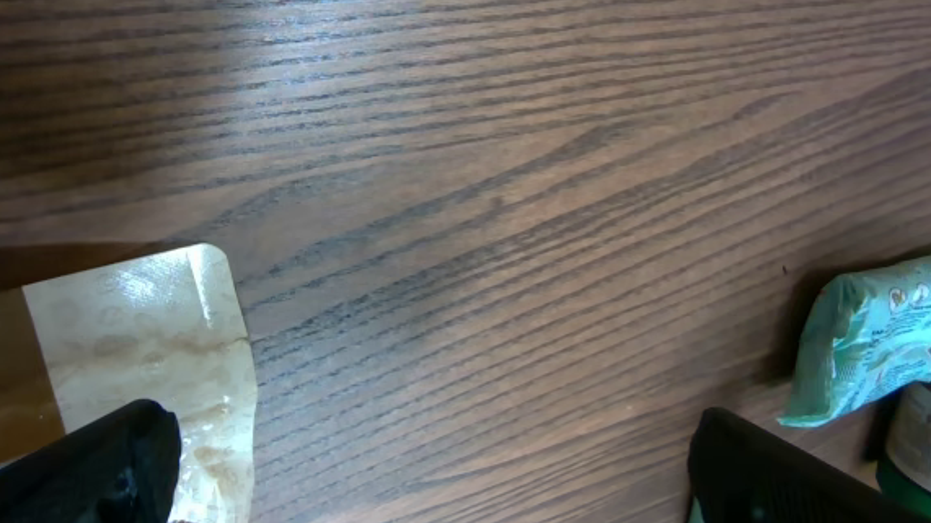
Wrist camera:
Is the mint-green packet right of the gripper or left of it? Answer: Right.
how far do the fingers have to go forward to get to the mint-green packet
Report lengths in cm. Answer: 11.8 cm.
